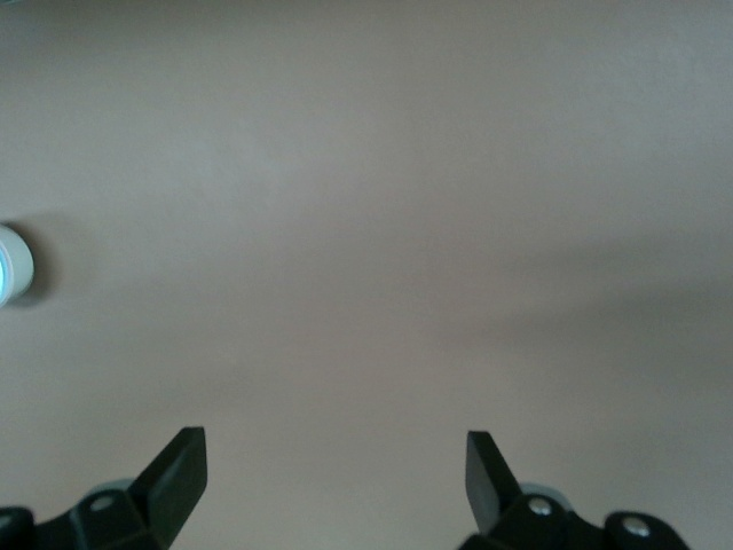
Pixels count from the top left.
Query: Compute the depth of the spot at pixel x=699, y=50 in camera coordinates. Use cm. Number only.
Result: 46.0
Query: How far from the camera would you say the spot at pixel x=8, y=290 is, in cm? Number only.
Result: 56.5
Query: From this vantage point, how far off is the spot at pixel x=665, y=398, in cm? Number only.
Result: 53.3
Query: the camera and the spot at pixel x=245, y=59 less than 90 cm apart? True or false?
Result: True.
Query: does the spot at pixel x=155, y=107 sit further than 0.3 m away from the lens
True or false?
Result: True.
